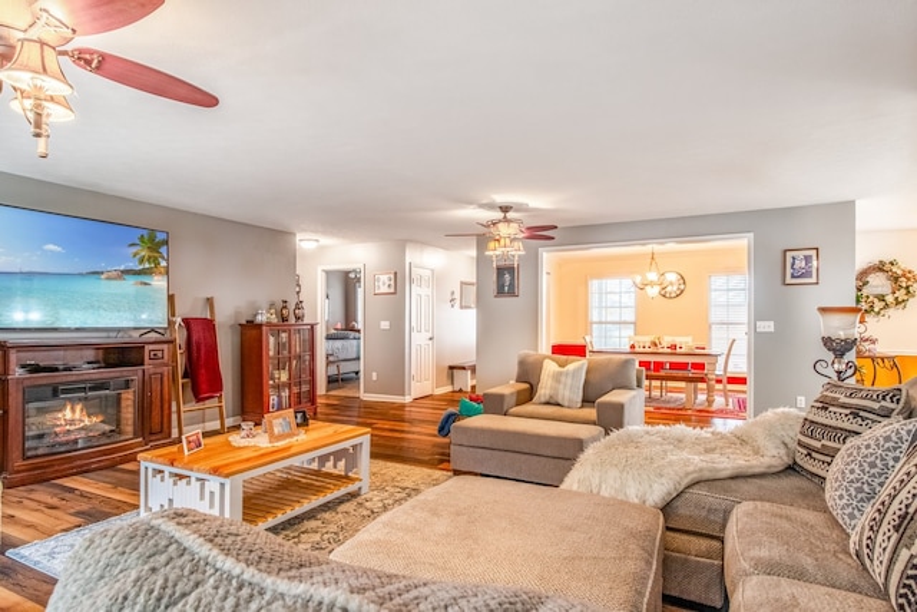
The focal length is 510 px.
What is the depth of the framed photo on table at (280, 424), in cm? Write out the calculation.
Endpoints: (263, 431), (296, 424)
True size ≈ 21.4 cm
Apparent size = √((296 - 263)² + (431 - 424)²) = 34 px
Depth = focal length · true size / apparent size = 510 · 21.4 / 34 = 321.0 cm
